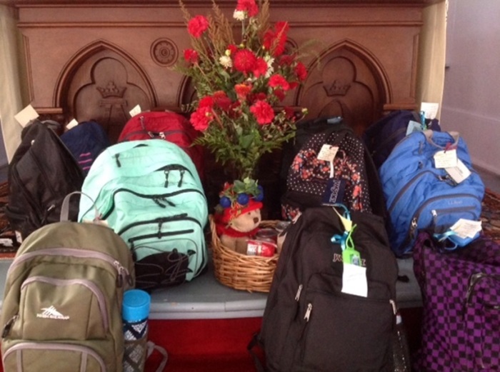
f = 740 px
the black backpack at pixel 41,181 distance to camera: 8.1 feet
straight-line distance the red backpack at pixel 166,132 to the mint green backpack at pixel 151,208: 1.6 feet
the mint green backpack at pixel 151,208_width: 1.2 feet
the luggage tag at pixel 351,259 len: 0.8 feet
the mint green backpack at pixel 151,208 distance from viewpoint: 7.2 feet
the navy floral backpack at pixel 333,174 width estimate: 1.0 feet
